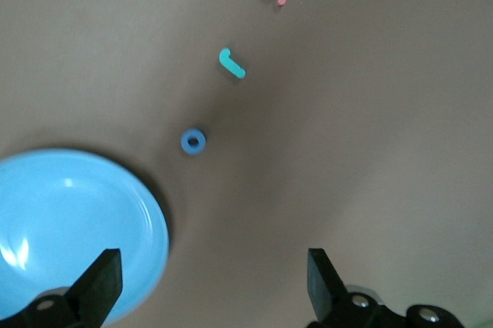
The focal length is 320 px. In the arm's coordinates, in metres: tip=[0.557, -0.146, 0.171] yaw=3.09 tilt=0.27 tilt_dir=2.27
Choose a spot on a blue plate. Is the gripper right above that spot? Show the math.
Blue plate: pixel (50, 208)
Spot straight below the gripper: (193, 152)
Gap right in the image ≈ -0.145 m
Gap up in the image ≈ -0.046 m
Image right, in the arm's axes = (cos(yaw), sin(yaw)) = (cos(3.09), sin(3.09)) = (-0.999, 0.052)
Image up, in the arm's axes = (-sin(yaw), cos(yaw)) = (-0.052, -0.999)
Move = gap right × image right + gap up × image up = -0.145 × (-0.999, 0.052) + (-0.046) × (-0.052, -0.999) = (0.147, 0.038) m
Goal = tip + move = (0.557, -0.146) + (0.147, 0.038) = (0.704, -0.108) m
Distance to move = √(0.147² + 0.038²) = 0.152 m
Lined up (within 0.02 m)? 0.152 ≥ 0.02, so no
